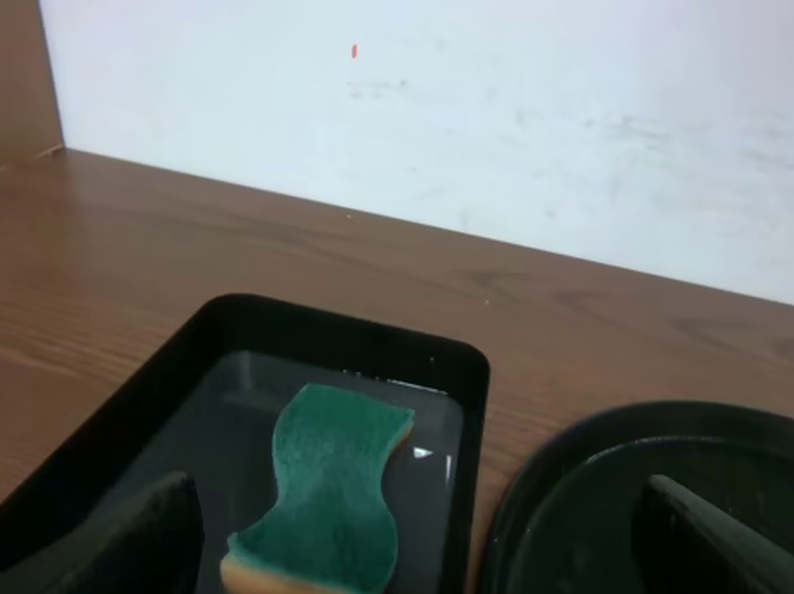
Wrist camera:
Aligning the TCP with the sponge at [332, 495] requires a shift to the left.
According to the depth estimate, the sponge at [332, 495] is 0.260 meters from the camera.
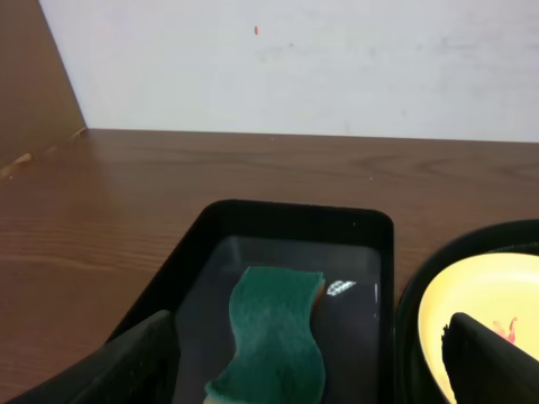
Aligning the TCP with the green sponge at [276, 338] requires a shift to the left.
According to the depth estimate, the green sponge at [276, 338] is 0.250 meters from the camera.
